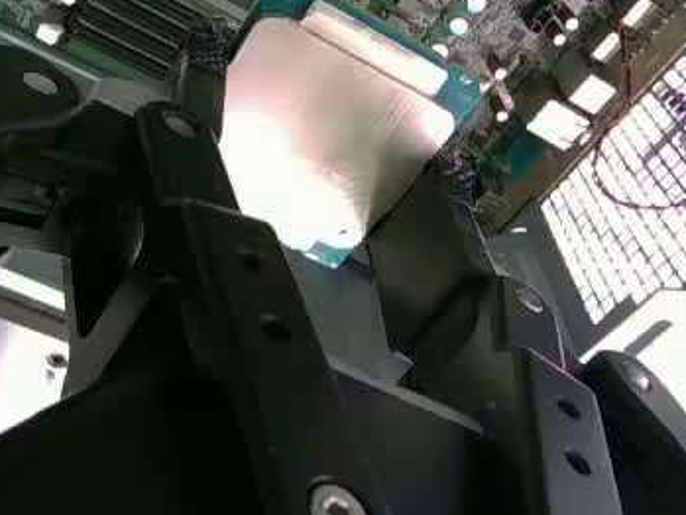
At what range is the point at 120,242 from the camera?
101mm

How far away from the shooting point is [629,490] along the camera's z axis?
0.109 metres

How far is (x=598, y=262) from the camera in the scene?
1.032 feet

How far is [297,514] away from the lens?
0.208 ft

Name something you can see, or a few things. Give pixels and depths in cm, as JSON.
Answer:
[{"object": "cpu", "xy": [327, 142], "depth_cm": 14.6}]

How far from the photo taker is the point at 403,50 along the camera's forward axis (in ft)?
0.473

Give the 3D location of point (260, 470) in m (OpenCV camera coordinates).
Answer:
(-0.007, 0.017, 0.065)

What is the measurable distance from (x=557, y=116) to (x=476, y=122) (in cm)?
4.3

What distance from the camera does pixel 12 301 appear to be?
0.227 meters

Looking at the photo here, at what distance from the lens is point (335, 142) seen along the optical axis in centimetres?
14.7

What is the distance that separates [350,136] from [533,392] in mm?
66

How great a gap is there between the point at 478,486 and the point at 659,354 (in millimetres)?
218

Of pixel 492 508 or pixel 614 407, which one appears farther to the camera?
pixel 614 407

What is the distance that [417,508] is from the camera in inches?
3.12

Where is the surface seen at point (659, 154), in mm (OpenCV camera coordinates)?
(120, -40, 308)

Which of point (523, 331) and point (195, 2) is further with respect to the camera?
point (195, 2)

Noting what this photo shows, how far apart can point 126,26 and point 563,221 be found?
0.672 ft
